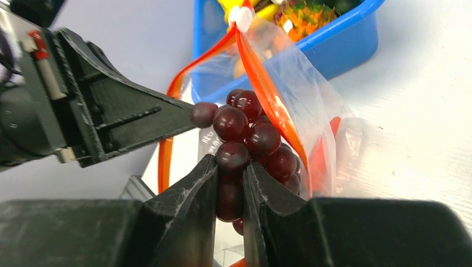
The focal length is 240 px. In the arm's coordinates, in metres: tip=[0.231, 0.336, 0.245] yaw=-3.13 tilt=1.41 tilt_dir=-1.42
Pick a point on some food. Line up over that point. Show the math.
Food: pixel (251, 140)
Spot straight below the gripper: (348, 212)
Gap right in the picture ≈ 0.020 m, ignoring height (the point only appears left of the landing spot because of the viewpoint)
Gap up in the picture ≈ 0.007 m
Picture right, in the arm's axes = (cos(yaw), sin(yaw)) = (cos(-3.13), sin(-3.13)) = (-1.000, -0.012)
Picture up, in the arm's axes = (-sin(yaw), cos(yaw)) = (0.012, -1.000)
Move = gap right × picture right + gap up × picture up = 0.020 × (-1.000, -0.012) + 0.007 × (0.012, -1.000) = (-0.020, -0.007) m
Goal = tip + move = (0.231, 0.336) + (-0.020, -0.007) = (0.211, 0.329) m
Distance to move = √((-0.020)² + (-0.007)²) = 0.021 m
Lined up before moving (within 0.02 m)? 0.021 ≥ 0.02, so no
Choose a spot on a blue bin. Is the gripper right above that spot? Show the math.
Blue bin: pixel (339, 47)
Spot straight below the gripper: (348, 212)
Gap right in the picture ≈ 0.054 m, ignoring height (the point only appears left of the landing spot because of the viewpoint)
Gap up in the picture ≈ 0.194 m
Picture right, in the arm's axes = (cos(yaw), sin(yaw)) = (cos(-3.13), sin(-3.13)) = (-1.000, -0.012)
Picture up, in the arm's axes = (-sin(yaw), cos(yaw)) = (0.012, -1.000)
Move = gap right × picture right + gap up × picture up = 0.054 × (-1.000, -0.012) + 0.194 × (0.012, -1.000) = (-0.052, -0.195) m
Goal = tip + move = (0.231, 0.336) + (-0.052, -0.195) = (0.179, 0.141) m
Distance to move = √((-0.052)² + (-0.195)²) = 0.202 m
Lined up (within 0.02 m)? 0.202 ≥ 0.02, so no
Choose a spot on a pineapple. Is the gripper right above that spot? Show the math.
Pineapple: pixel (304, 16)
Spot straight below the gripper: (348, 212)
Gap right in the picture ≈ 0.028 m, ignoring height (the point only appears left of the landing spot because of the viewpoint)
Gap up in the picture ≈ 0.243 m
Picture right, in the arm's axes = (cos(yaw), sin(yaw)) = (cos(-3.13), sin(-3.13)) = (-1.000, -0.012)
Picture up, in the arm's axes = (-sin(yaw), cos(yaw)) = (0.012, -1.000)
Move = gap right × picture right + gap up × picture up = 0.028 × (-1.000, -0.012) + 0.243 × (0.012, -1.000) = (-0.025, -0.243) m
Goal = tip + move = (0.231, 0.336) + (-0.025, -0.243) = (0.206, 0.093) m
Distance to move = √((-0.025)² + (-0.243)²) = 0.244 m
Lined up (within 0.02 m)? 0.244 ≥ 0.02, so no
